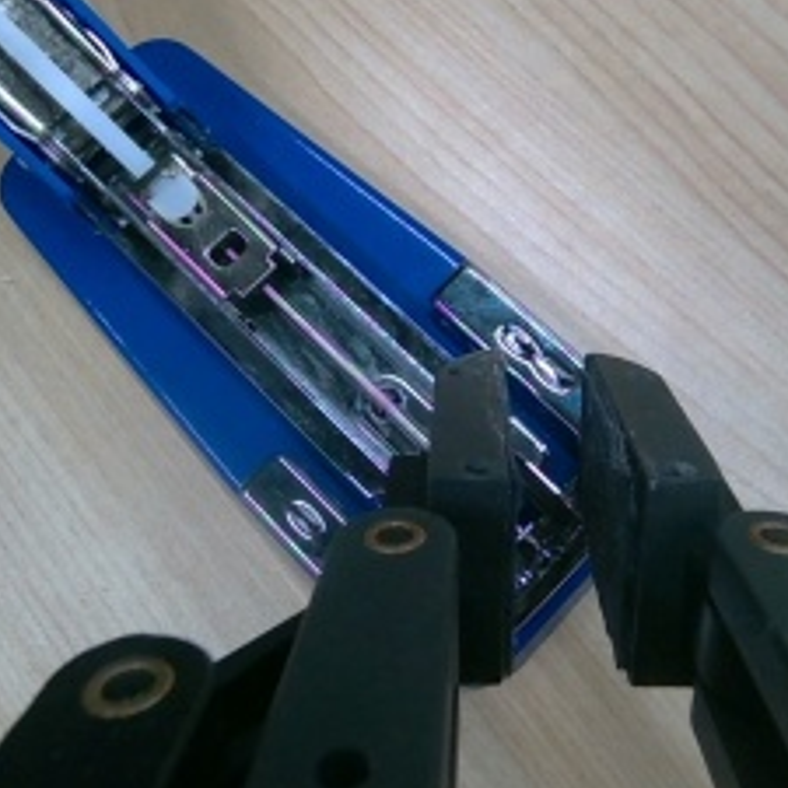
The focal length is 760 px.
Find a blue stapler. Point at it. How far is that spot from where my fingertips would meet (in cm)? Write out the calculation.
Where the fingertips would meet: at (542, 425), depth ≈ 11.2 cm
Blue stapler: at (285, 302), depth ≈ 13.5 cm
Ahead = object depth - fingertip depth = 13.5 - 11.2 = 2.3 cm
Right of the fingertips ≈ -4.4 cm
Down from the fingertips ≈ -2.0 cm
Straight-line distance = √(ahead² + right² + down²) = √(2.3² + (-4.4)² + (-2.0)²) = 5.4 cm
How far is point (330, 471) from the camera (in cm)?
11.6
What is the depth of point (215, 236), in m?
0.136
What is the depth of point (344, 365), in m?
0.126
